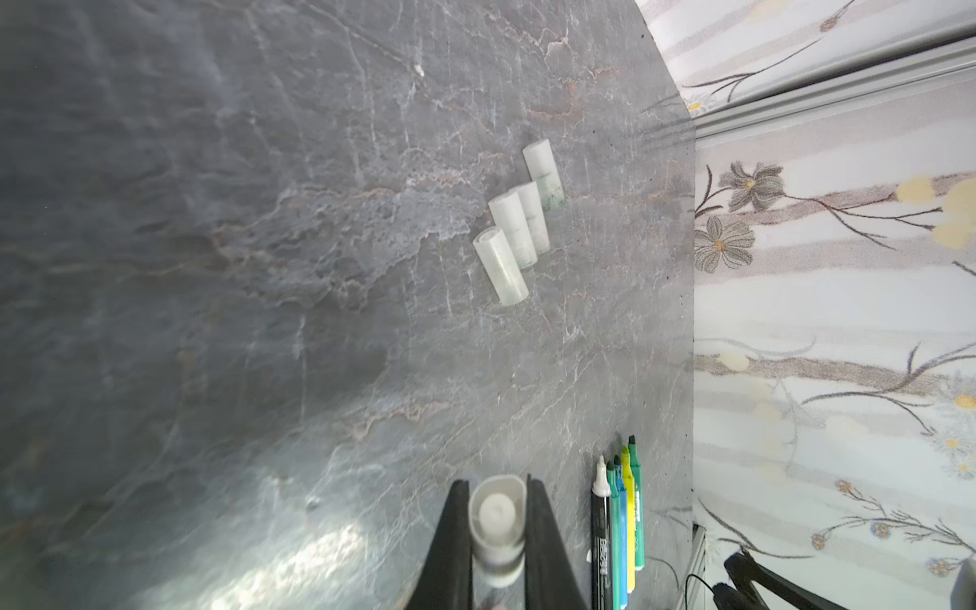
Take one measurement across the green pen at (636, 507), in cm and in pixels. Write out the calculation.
True span: about 12.2 cm
Opposite edges: (633, 435), (640, 569)
Span in pixels = sqrt((640 - 633)^2 + (569 - 435)^2) = 134 px
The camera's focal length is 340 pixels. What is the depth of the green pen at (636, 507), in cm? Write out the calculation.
Distance from the camera = focal length * true span / span in pixels = 340 * 12.2 / 134 = 31.0 cm
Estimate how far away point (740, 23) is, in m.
0.440
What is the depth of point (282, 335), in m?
0.102
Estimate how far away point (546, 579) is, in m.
0.062
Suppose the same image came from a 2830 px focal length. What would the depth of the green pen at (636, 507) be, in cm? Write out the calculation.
Distance from the camera = focal length * true span / span in pixels = 2830 * 12.2 / 134 = 257.7 cm
